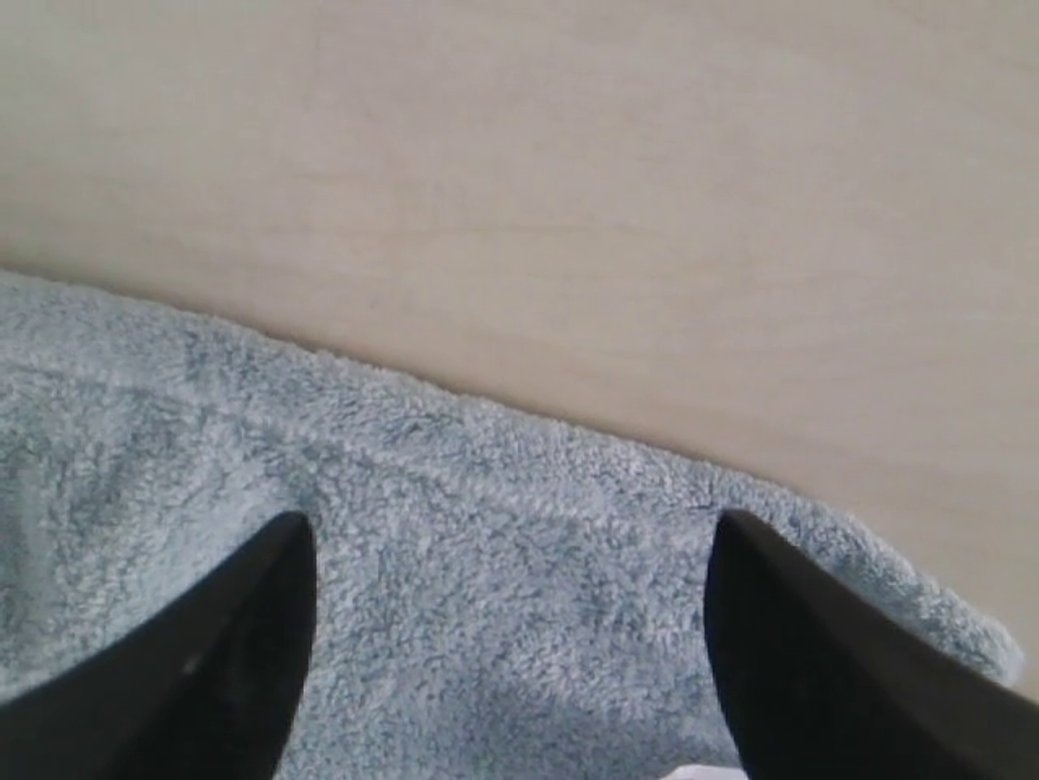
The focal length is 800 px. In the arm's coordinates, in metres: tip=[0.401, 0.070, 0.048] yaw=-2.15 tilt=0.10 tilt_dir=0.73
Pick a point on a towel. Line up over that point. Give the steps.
Towel: pixel (513, 556)
Where the gripper would land: (534, 430)
Offset right in the image ≈ -0.004 m
Offset up in the image ≈ -0.031 m
Image right, in the arm's axes = (cos(yaw), sin(yaw)) = (cos(-2.15), sin(-2.15)) = (-0.547, -0.837)
Image up, in the arm's axes = (-sin(yaw), cos(yaw)) = (0.837, -0.547)
Move = offset right × image right + offset up × image up = -0.004 × (-0.547, -0.837) + (-0.031) × (0.837, -0.547) = (-0.024, 0.020) m
Goal = tip + move = (0.401, 0.070) + (-0.024, 0.020) = (0.377, 0.090) m
Distance to move = √((-0.024)² + 0.020²) = 0.031 m
Lined up to begin with (within 0.02 m)? 0.031 ≥ 0.02, so no
